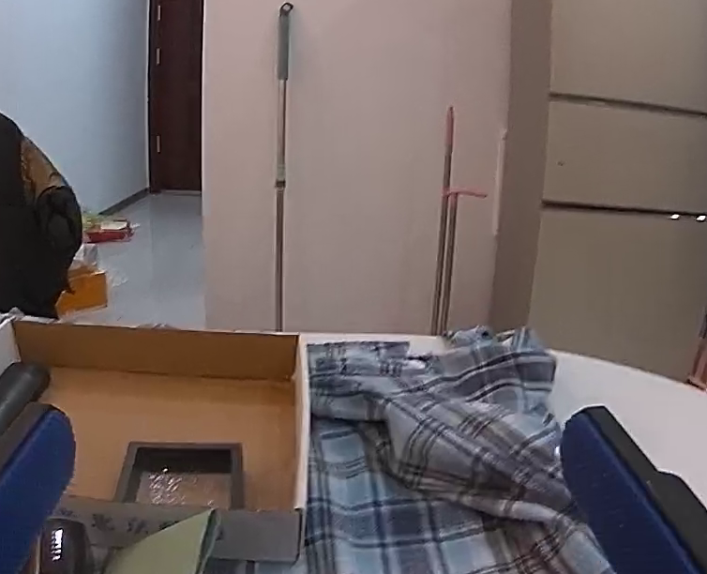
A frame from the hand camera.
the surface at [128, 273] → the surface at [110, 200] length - 1.3 metres
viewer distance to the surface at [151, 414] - 0.4 metres
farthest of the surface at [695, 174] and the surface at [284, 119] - the surface at [284, 119]
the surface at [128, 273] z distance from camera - 2.8 metres
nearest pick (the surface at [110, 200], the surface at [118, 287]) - the surface at [118, 287]
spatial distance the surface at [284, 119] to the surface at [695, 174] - 1.2 metres
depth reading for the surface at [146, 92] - 4.2 metres
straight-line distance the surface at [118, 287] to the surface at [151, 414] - 2.4 metres
